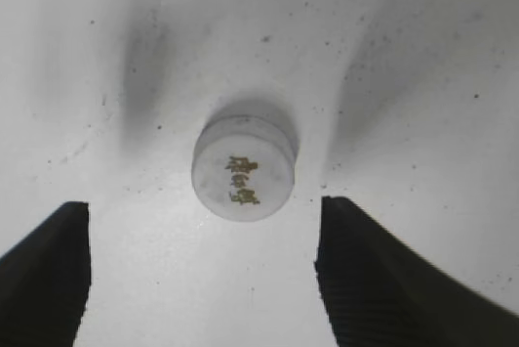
Sideways, where's the white cap compared to the fingertips?
Around 1.1 cm right.
How far past the fingertips, in the pointing direction, is the white cap?
Roughly 1.4 cm ahead of the tips.
